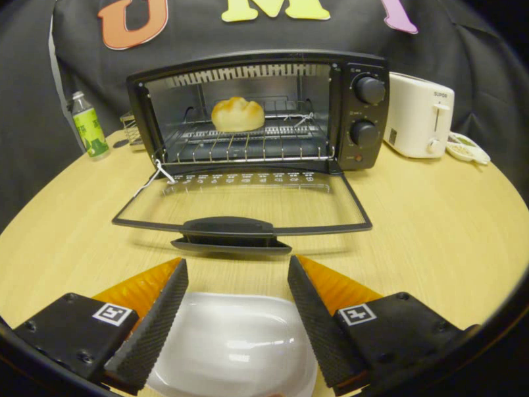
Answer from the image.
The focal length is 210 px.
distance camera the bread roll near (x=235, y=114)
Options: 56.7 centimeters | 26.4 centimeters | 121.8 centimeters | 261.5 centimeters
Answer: 26.4 centimeters
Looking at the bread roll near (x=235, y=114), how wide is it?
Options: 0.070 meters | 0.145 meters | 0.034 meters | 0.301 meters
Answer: 0.070 meters
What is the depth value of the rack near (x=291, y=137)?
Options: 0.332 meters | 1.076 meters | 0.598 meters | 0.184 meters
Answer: 0.332 meters
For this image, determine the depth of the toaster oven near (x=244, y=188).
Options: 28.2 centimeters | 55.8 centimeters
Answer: 28.2 centimeters
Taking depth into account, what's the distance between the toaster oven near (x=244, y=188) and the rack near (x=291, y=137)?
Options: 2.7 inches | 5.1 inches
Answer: 5.1 inches
